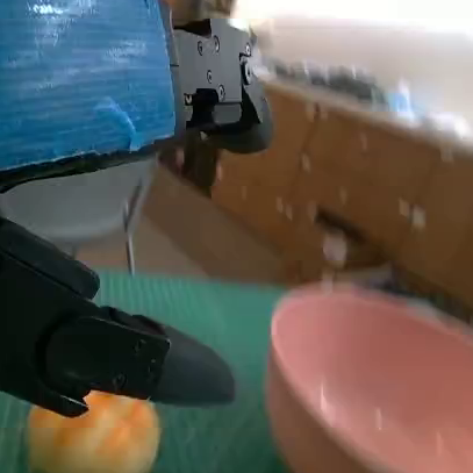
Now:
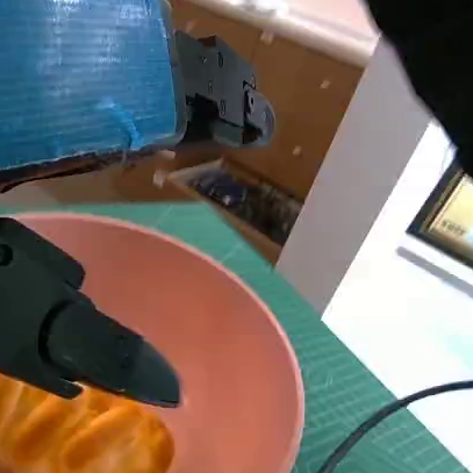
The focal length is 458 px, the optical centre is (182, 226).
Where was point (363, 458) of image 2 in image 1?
out of view
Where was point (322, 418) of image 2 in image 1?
out of view
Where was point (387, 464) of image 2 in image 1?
out of view
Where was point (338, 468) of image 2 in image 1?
out of view
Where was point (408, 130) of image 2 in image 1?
out of view
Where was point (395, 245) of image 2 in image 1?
out of view
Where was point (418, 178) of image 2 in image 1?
out of view
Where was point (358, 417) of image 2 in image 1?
out of view
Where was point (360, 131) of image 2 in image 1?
out of view
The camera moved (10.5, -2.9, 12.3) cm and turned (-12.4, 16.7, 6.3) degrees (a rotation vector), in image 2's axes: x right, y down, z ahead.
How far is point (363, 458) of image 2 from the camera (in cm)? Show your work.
Same point in image 1: out of view, so can't triangulate
Depth ≈ 29.3 cm
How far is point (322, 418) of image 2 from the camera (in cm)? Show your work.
Same point in image 1: out of view, so can't triangulate
Depth ≈ 31.5 cm
